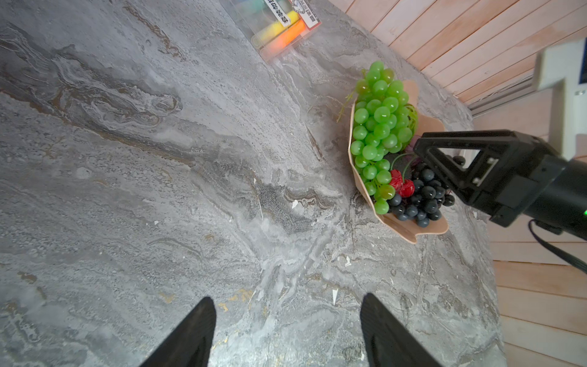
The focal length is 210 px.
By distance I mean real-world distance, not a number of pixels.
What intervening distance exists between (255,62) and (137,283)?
0.916ft

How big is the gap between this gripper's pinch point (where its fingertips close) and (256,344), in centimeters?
17.5

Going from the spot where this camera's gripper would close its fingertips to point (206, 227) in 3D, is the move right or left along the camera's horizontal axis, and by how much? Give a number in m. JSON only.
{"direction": "left", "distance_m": 0.086}

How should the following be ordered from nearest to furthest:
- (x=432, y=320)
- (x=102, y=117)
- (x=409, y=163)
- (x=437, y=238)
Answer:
(x=102, y=117)
(x=409, y=163)
(x=432, y=320)
(x=437, y=238)

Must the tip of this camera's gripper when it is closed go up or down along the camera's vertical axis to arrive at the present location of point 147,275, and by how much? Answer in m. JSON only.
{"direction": "down", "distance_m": 0.024}

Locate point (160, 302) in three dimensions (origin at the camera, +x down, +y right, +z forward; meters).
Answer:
(0.099, -0.119, 0.192)

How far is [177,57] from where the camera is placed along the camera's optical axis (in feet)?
0.78

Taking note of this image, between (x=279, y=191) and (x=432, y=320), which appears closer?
(x=279, y=191)

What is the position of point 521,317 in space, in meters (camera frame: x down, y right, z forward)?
(0.317, 0.621, 0.543)

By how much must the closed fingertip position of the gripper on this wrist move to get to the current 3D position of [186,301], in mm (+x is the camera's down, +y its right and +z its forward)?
(52, -98, 109)

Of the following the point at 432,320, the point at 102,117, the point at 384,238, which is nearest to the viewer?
the point at 102,117

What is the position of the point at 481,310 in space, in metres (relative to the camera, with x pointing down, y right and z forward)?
(0.262, 0.450, 0.474)

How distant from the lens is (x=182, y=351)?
2.58 inches

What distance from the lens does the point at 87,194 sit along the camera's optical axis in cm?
18.0

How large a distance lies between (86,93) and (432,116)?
0.64 m

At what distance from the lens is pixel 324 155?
31.9cm

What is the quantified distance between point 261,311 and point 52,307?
177 mm

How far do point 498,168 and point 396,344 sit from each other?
21.9cm

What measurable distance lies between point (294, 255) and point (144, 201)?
0.578ft

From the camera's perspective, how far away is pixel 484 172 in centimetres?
20.3

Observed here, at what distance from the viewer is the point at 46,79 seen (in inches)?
7.08

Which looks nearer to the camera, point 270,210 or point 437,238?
point 270,210

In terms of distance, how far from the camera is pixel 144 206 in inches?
7.81

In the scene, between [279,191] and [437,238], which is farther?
[437,238]

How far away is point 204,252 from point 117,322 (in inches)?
3.34

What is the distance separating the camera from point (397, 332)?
0.226 ft

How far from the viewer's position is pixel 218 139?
9.60 inches
